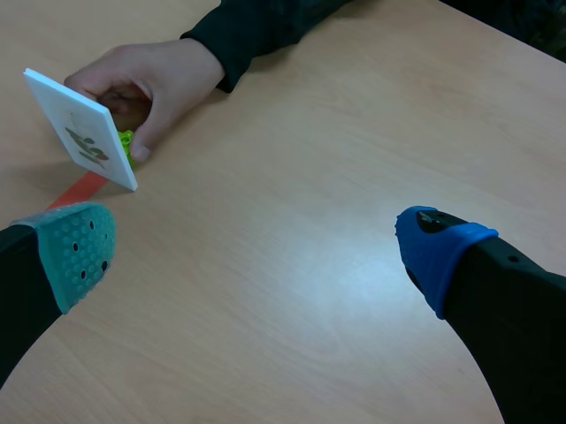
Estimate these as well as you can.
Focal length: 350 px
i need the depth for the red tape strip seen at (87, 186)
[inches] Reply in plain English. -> The distance from the camera to the red tape strip seen at (87, 186) is 11.9 in.
